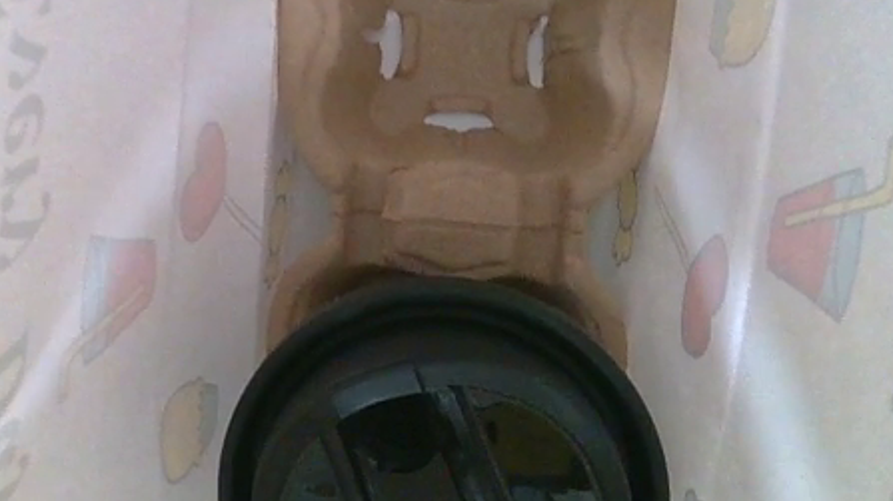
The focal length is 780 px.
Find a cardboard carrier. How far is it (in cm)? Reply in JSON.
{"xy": [488, 16], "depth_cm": 24.9}
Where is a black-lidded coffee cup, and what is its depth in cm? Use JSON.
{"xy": [446, 494], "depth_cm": 13.8}
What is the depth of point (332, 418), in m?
0.139
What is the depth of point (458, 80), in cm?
25.4
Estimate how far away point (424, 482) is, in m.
0.138
